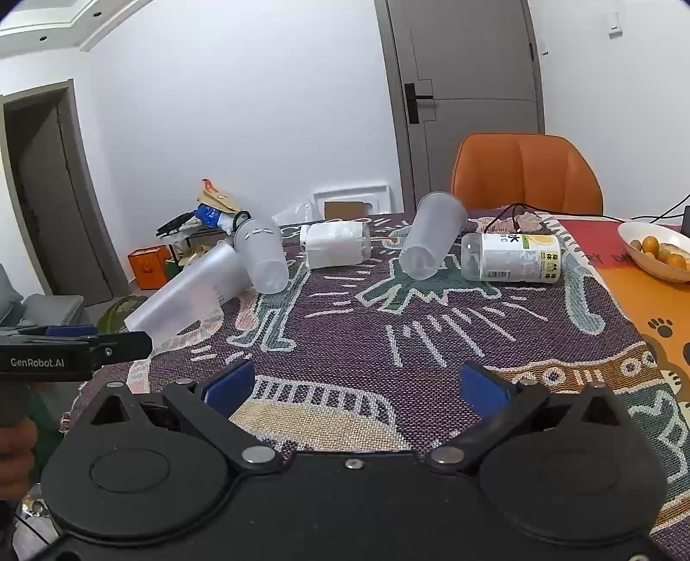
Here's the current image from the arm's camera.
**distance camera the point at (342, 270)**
approximately 48.2 centimeters

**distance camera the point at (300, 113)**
approximately 163.5 centimeters

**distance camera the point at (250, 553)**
approximately 3.1 centimeters

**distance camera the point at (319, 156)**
approximately 175.8 centimeters

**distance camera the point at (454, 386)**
approximately 26.1 centimeters

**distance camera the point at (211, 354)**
approximately 34.8 centimeters

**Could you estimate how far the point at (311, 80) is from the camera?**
approximately 152.5 centimeters

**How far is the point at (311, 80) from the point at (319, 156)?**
approximately 46.6 centimeters

